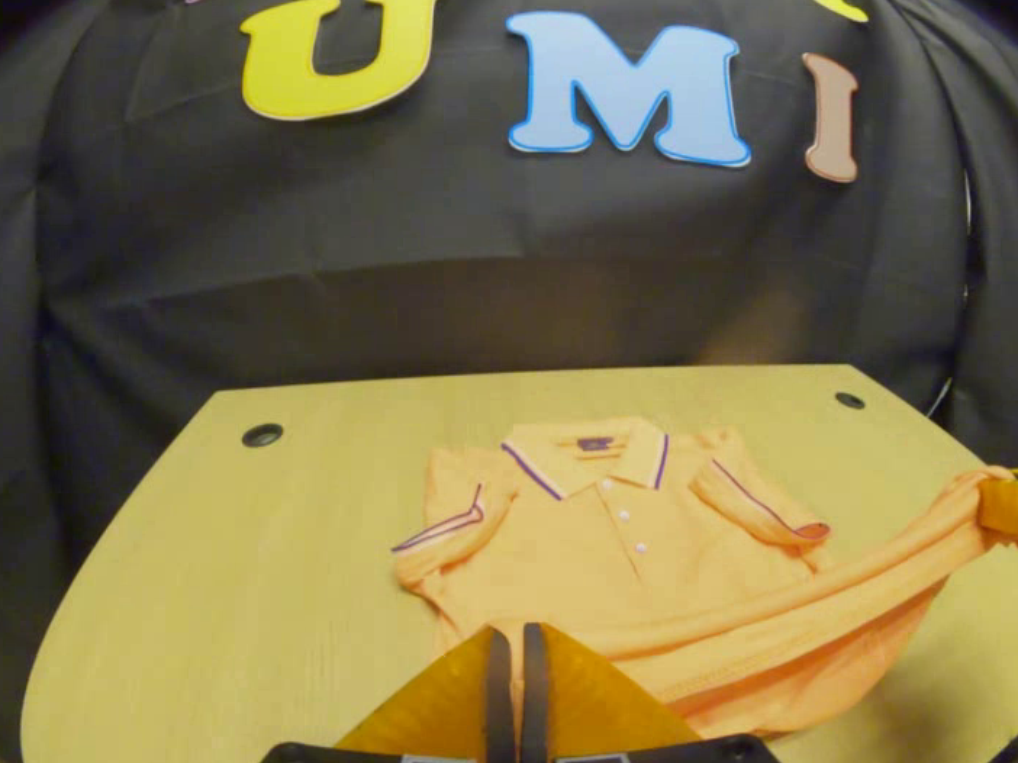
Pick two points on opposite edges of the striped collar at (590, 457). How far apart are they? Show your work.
Actual size ≈ 16.0 cm
Endpoints: (519, 463), (665, 451)
Size in pixels = √((665 − 519)² + (463 − 451)²) = 146 px
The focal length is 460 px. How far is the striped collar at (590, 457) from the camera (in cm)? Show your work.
Depth = focal length × actual size ÷ size in pixels = 460 × 16.0 ÷ 146 = 50.4 cm
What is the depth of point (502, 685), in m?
0.101
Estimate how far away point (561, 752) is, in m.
0.073
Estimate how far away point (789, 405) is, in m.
0.606
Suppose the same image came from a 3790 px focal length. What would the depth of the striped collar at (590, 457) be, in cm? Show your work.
Depth = focal length × actual size ÷ size in pixels = 3790 × 16.0 ÷ 146 = 415.3 cm
